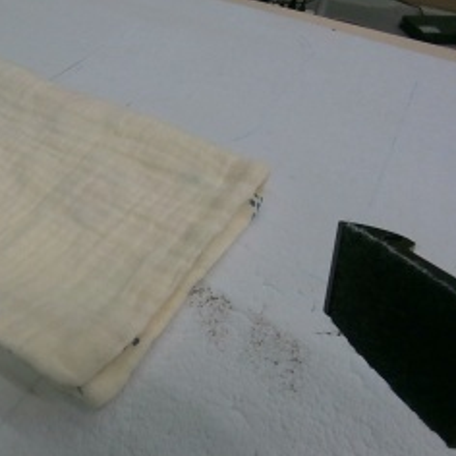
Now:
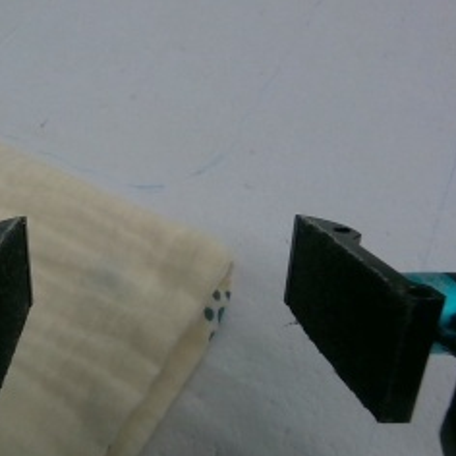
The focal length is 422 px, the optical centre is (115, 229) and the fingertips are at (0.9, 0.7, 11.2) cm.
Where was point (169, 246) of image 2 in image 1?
[230, 166]
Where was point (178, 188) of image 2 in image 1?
[224, 146]
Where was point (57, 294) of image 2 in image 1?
[160, 185]
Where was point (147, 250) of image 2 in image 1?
[217, 166]
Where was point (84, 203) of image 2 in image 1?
[178, 137]
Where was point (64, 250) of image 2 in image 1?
[166, 161]
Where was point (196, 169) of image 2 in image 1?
[234, 137]
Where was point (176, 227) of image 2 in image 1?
[231, 154]
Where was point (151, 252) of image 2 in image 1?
[219, 167]
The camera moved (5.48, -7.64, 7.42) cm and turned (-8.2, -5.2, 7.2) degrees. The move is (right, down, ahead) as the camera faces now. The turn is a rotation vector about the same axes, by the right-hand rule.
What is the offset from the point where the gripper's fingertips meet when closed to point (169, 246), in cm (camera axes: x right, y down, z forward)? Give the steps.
Same point in image 1: (230, 166)
Lens distortion: small
Corrected for the turn = (230, 166) rotated by (8.2, 5.2, -7.2) degrees = (264, 82)
Parallax in y = 82 − 246 = -164 px
Pixels from centre = 82 − 229 = -147 px
Depth = (focal length × move down − pixels from centre × move ahead) ÷ parallax = (422 × (-7.64) − (-147) × 7.42) ÷ (-164) = (-3224.08 − (-1090.74)) ÷ (-164) = -2133.34 ÷ (-164) = 13.0 cm
Right of the camera = (x − centre x) × depth ÷ focal length = (169 − 115) × 13.0 ÷ 422 = 1.7 cm
Down from the camera = (y − centre y) × depth ÷ focal length = (246 − 229) × 13.0 ÷ 422 = 0.5 cm
From the fingertips = (right, down, depth) − fingertips = (1.7, 0.5, 13.0) − (0.9, 0.7, 11.2) = (0.8, -0.2, 1.8) cm
Is that point where the fingertips would close? no
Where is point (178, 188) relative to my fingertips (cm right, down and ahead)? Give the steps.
Same point in image 1: (224, 146)
Lens distortion: small
Corrected for the turn = (224, 146) rotated by (8.2, 5.2, -7.2) degrees = (255, 61)
Parallax in y = 61 − 188 = -127 px
Pixels from centre = 61 − 229 = -168 px
Depth = (focal length × move down − pixels from centre × move ahead) ÷ parallax = (422 × (-7.64) − (-168) × 7.42) ÷ (-127) = (-3224.08 − (-1246.56)) ÷ (-127) = -1977.52 ÷ (-127) = 15.6 cm
Right of the camera = (x − centre x) × depth ÷ focal length = (178 − 115) × 15.6 ÷ 422 = 2.3 cm
Down from the camera = (y − centre y) × depth ÷ focal length = (188 − 229) × 15.6 ÷ 422 = -1.5 cm
From the fingertips = (right, down, depth) − fingertips = (2.3, -1.5, 15.6) − (0.9, 0.7, 11.2) = (1.4, -2.2, 4.4) cm
Is that point where the fingertips would close? no
